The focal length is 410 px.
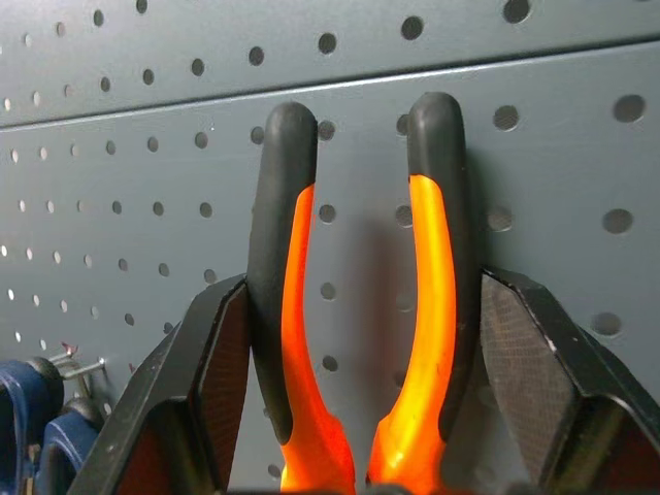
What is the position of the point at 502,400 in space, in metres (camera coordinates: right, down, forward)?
(0.036, 0.031, 0.082)

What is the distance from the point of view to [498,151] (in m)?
0.102

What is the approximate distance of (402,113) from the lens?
11.1 cm

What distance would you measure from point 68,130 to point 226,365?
16.2cm

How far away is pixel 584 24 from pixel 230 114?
101mm

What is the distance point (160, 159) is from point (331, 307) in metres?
0.087

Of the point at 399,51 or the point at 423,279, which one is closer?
the point at 423,279

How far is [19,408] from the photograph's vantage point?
0.169 metres

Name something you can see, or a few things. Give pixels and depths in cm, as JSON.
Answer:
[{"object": "pliers", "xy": [435, 299], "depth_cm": 8.5}]

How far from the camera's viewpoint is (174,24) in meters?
0.142

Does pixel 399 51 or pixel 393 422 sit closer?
pixel 393 422

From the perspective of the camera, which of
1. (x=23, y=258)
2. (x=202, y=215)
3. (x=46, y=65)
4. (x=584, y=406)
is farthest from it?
(x=23, y=258)

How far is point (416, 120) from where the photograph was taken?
8.9 cm

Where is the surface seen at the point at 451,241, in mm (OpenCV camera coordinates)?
(26, -1, 85)

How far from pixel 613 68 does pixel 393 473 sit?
100 millimetres

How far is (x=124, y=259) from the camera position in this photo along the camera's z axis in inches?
6.83

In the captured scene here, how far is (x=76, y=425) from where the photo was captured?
17.1cm

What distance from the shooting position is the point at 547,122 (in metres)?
0.096
